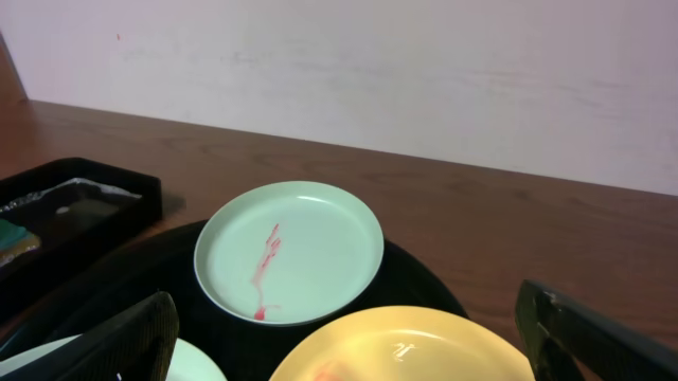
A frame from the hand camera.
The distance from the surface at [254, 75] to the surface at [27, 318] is 46.9 centimeters.
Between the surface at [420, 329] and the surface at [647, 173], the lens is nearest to the surface at [420, 329].
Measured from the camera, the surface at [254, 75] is 61.8 centimeters away.
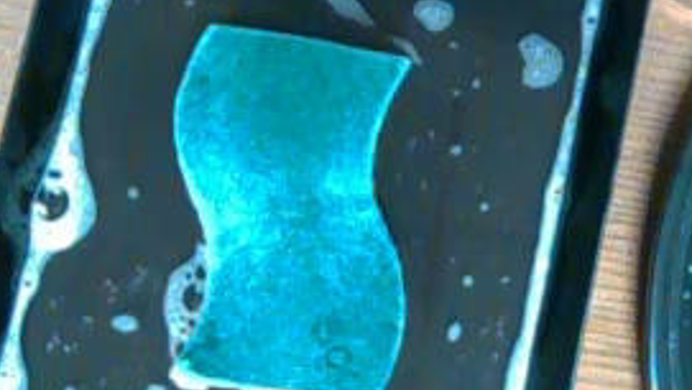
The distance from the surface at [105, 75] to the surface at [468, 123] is 12.4 centimeters.
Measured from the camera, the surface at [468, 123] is 29.8 centimeters away.
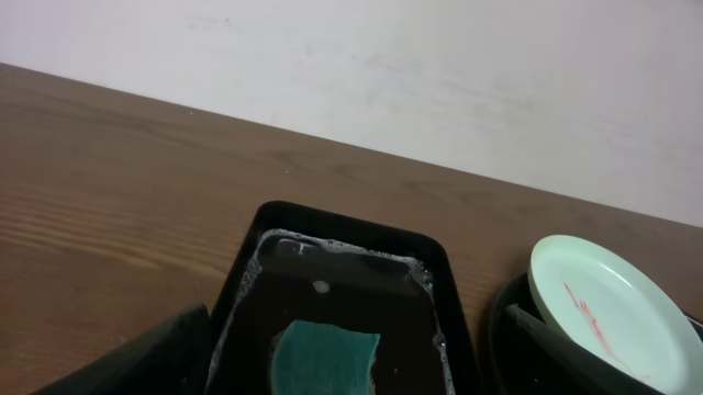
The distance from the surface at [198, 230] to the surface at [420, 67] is 38.9 centimeters.
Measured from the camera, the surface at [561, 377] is 6.7 centimeters away.
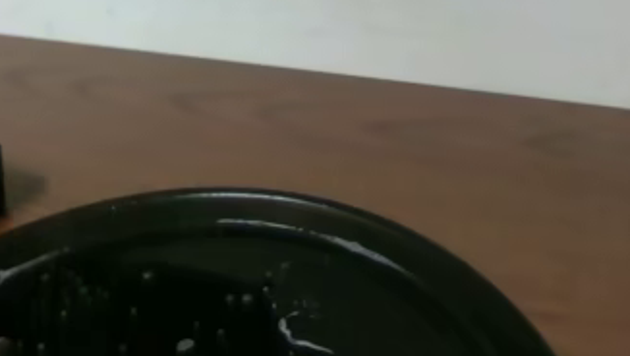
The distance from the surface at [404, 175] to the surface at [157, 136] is 20.8 centimeters.
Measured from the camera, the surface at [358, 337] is 32.2 centimeters away.
